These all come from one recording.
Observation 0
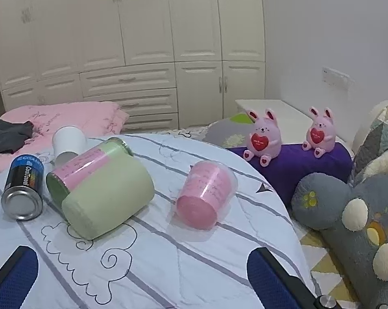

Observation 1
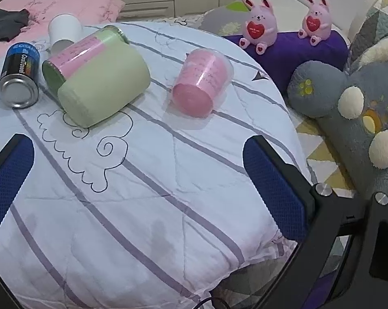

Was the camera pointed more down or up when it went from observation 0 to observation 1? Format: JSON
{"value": "down"}
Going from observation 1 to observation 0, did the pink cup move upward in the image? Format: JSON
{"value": "no"}
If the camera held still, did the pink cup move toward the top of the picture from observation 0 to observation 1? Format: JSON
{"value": "yes"}
